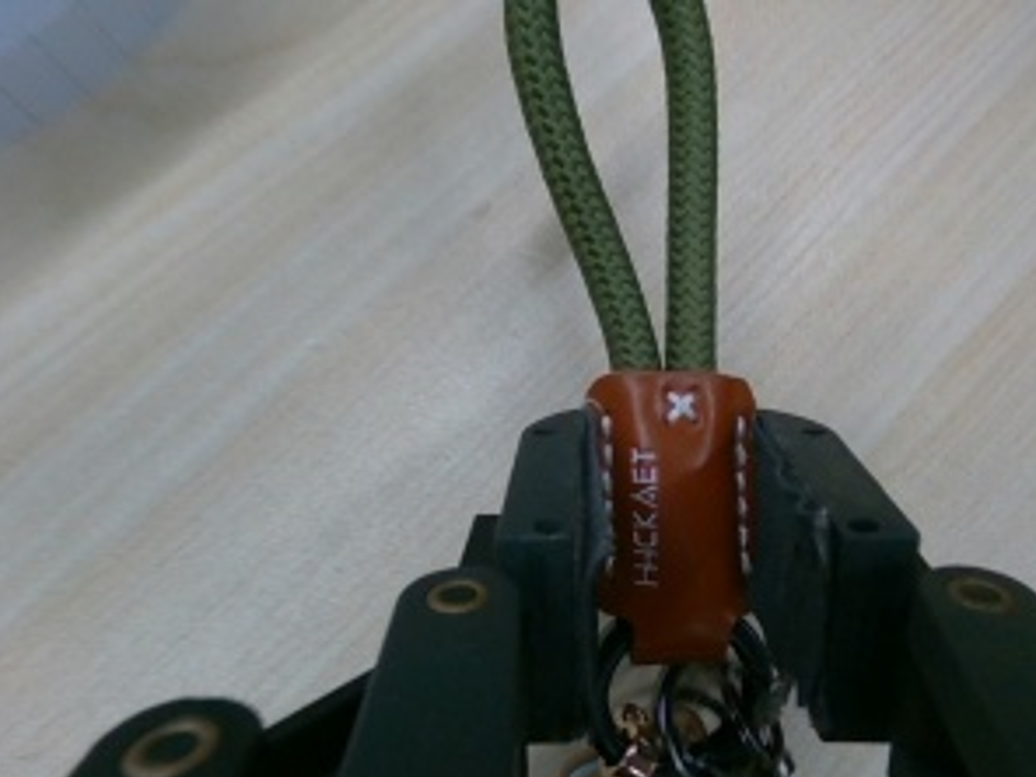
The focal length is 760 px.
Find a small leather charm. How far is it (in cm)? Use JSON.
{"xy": [677, 414], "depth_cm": 9.0}
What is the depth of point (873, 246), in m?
0.140
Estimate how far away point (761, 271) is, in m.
0.138
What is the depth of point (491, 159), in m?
0.141
